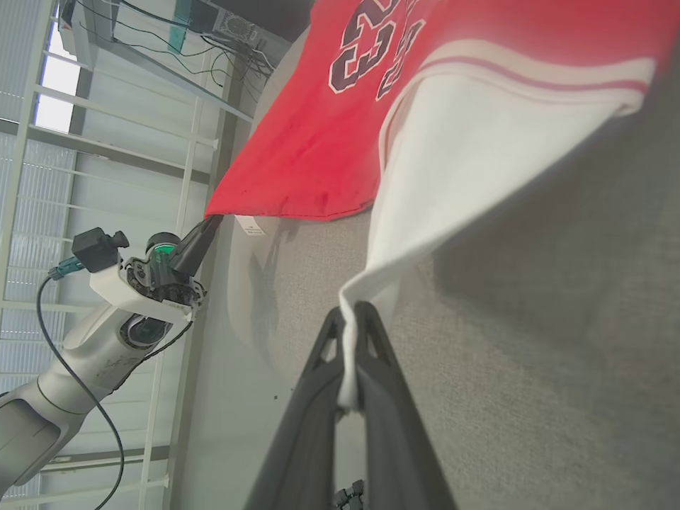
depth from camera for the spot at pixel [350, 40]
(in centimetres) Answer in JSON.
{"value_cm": 30.4}

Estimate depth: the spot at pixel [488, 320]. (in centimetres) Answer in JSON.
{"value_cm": 16.8}

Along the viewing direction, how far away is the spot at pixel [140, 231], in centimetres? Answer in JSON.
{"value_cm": 164.7}

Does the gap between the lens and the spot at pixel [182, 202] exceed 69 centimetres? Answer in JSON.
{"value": true}

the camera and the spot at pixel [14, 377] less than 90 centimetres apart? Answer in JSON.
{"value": false}

